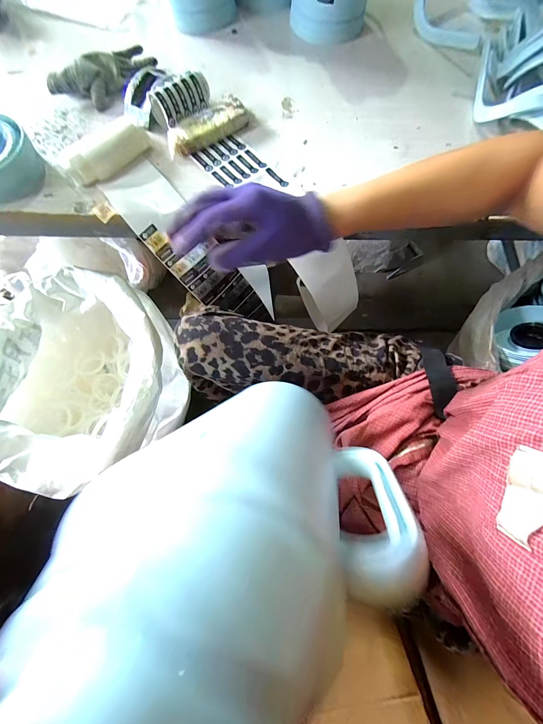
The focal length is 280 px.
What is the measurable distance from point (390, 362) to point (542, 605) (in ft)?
1.078

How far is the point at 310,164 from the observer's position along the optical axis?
0.484 m

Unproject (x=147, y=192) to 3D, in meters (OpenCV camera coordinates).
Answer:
(-0.209, -0.285, 0.468)

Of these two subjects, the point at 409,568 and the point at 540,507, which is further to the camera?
the point at 540,507

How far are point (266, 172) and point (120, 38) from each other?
1.691 feet

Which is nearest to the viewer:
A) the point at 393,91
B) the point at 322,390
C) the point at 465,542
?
the point at 465,542

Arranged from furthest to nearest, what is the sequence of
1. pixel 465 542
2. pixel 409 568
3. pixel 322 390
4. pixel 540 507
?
pixel 322 390
pixel 465 542
pixel 540 507
pixel 409 568

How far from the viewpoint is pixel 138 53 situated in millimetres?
535

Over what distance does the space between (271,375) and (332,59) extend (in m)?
0.655

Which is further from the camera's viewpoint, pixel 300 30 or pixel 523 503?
pixel 300 30

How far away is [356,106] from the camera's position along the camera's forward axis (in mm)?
537

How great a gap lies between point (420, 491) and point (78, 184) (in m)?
0.685

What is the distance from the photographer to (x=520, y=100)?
45.1cm

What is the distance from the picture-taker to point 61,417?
580 mm

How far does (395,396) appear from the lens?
0.423 meters

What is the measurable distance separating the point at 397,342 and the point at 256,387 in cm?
27.3

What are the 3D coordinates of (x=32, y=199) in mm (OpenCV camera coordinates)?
(-399, -272, 465)

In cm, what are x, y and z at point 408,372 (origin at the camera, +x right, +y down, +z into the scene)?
(22.3, 1.7, 45.2)

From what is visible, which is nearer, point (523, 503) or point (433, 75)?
point (523, 503)

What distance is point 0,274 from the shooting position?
29.57 inches

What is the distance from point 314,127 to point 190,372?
1.638 ft

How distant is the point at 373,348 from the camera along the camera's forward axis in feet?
1.553

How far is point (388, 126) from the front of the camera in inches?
20.48
